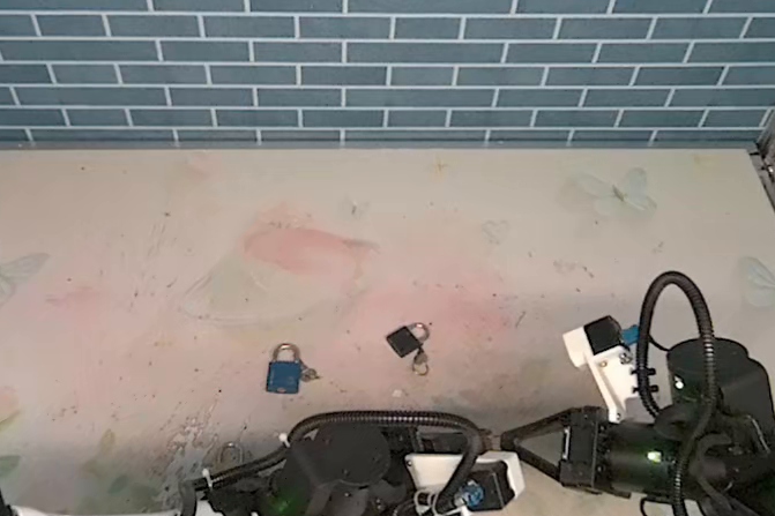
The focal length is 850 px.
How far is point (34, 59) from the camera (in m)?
1.154
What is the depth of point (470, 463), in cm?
61.7
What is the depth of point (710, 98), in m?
1.215
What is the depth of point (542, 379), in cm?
99.5
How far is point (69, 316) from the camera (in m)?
1.055
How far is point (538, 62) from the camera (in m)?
1.165
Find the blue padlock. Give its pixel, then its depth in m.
(283, 373), 0.992 m
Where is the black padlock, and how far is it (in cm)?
(404, 341), 102.3 cm
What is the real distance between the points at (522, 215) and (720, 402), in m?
0.581
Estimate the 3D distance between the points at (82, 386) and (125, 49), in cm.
44.7
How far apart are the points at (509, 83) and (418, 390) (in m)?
0.462
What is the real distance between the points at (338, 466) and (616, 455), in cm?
23.6
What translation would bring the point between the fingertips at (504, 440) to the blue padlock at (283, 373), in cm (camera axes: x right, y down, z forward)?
-21.3, -2.0, 22.8
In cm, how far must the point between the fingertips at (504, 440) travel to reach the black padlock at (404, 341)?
27.4
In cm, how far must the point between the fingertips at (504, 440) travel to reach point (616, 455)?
11.1
